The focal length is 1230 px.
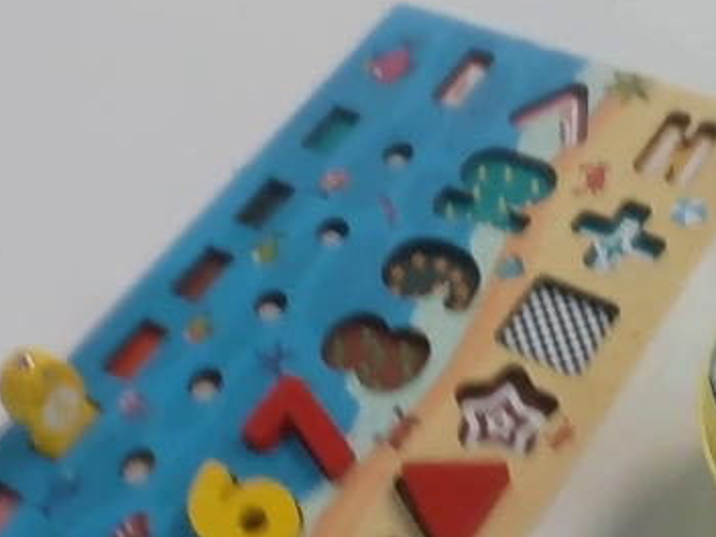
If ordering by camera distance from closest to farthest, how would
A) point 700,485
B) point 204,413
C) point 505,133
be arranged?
1. point 700,485
2. point 204,413
3. point 505,133

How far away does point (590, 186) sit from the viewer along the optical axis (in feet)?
1.513

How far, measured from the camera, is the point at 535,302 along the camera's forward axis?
1.405 ft

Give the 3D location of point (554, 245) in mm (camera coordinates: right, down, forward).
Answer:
(71, -9, 444)

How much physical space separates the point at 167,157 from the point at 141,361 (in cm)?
12.2

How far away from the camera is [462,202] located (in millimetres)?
472

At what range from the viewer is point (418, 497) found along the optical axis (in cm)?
37.5

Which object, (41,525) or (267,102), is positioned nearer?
(41,525)

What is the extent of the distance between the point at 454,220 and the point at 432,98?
0.072m

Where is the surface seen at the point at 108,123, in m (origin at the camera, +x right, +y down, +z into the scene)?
(-0.109, -0.063, 0.566)

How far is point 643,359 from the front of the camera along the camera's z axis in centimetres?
40.3

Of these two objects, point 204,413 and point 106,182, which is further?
point 106,182

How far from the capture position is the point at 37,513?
1.378 feet

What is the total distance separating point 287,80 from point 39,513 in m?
0.229

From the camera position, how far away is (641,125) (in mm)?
478

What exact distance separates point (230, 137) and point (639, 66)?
0.175 meters

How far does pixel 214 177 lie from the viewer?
52.6cm

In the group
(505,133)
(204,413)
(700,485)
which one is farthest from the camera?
(505,133)

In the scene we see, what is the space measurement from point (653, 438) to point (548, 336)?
5.4 cm

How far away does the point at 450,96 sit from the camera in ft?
1.686

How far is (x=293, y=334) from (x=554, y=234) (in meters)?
0.101

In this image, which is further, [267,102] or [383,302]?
[267,102]

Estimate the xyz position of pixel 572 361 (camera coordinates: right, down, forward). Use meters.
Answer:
(0.071, 0.031, 0.407)
